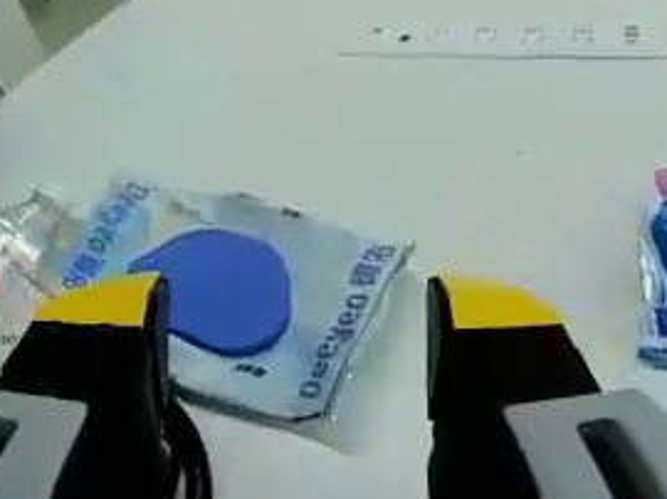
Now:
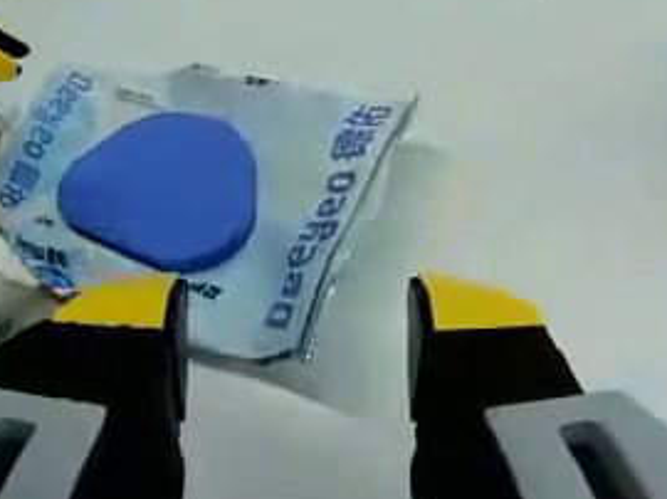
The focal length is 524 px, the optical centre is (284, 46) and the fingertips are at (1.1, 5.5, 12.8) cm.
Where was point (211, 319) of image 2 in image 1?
[256, 390]
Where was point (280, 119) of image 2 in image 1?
[310, 248]
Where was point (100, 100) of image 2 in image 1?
[154, 209]
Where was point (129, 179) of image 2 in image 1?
[184, 279]
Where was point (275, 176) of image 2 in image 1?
[305, 291]
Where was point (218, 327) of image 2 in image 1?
[261, 395]
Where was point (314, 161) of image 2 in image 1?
[336, 284]
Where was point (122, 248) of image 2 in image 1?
[180, 333]
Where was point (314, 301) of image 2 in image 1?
[336, 382]
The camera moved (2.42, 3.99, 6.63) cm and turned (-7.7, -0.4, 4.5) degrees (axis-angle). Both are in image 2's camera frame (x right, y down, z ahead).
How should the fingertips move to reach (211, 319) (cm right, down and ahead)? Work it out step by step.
In image 1: (256, 390)
Lens distortion: too large to triangulate
Depth by eye ≈ 15.3 cm
Right of the camera ≈ -2.4 cm
Down from the camera ≈ 8.9 cm
Offset = (right, down, depth) − fingertips = (-2.4, 8.9, 15.3) − (1.1, 5.5, 12.8) = (-3.5, 3.4, 2.5) cm
Between the fingers? no
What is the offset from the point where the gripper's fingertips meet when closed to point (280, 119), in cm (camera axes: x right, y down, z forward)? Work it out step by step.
In image 1: (310, 248)
Lens distortion: too large to triangulate
Depth by eye ≈ 21.6 cm
Right of the camera = (x − centre x) × depth ÷ focal length = (280 − 284) × 21.6 ÷ 524 = -0.2 cm
Down from the camera = (y − centre y) × depth ÷ focal length = (119 − 46) × 21.6 ÷ 524 = 3.0 cm
Offset = (right, down, depth) − fingertips = (-0.2, 3.0, 21.6) − (1.1, 5.5, 12.8) = (-1.3, -2.5, 8.8) cm
Between the fingers? no
